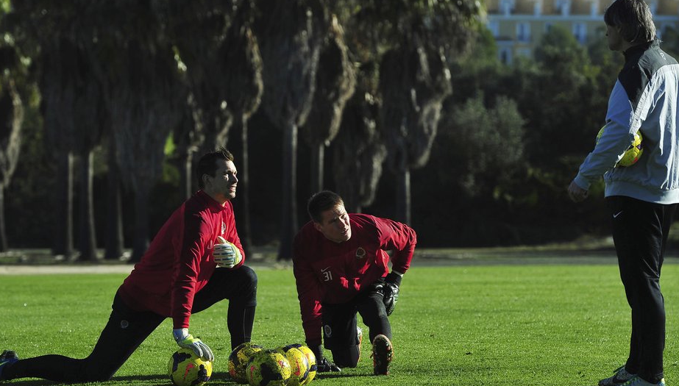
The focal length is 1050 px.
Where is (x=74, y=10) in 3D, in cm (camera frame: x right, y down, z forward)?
(-776, -534, 3071)

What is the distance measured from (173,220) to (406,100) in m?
27.0

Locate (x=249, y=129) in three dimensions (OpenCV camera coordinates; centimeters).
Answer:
(-418, -292, 4845)

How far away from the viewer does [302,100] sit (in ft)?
99.5

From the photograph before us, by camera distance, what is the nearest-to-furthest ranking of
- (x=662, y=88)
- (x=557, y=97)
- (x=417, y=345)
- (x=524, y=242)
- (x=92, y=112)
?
(x=662, y=88)
(x=417, y=345)
(x=92, y=112)
(x=524, y=242)
(x=557, y=97)

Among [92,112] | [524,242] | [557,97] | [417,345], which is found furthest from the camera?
[557,97]

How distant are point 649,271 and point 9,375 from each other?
4.36 m

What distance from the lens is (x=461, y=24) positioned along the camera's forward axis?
33.3m

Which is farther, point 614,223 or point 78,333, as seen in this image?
point 78,333

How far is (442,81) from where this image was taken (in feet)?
112

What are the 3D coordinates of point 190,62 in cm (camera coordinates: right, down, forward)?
(-430, -375, 3018)

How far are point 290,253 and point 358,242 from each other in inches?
899

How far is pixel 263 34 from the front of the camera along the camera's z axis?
30777 mm

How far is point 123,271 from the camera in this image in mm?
25510

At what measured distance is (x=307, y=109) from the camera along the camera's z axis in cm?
3046

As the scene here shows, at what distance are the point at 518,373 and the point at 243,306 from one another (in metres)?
2.01

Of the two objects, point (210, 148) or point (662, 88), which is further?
point (210, 148)

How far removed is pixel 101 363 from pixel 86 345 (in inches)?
90.8

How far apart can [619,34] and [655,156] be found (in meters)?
0.78

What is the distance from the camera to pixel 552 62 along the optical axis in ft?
198

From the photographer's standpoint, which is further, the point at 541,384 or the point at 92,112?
the point at 92,112

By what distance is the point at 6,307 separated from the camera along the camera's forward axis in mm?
14189

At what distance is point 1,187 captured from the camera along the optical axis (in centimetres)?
3850
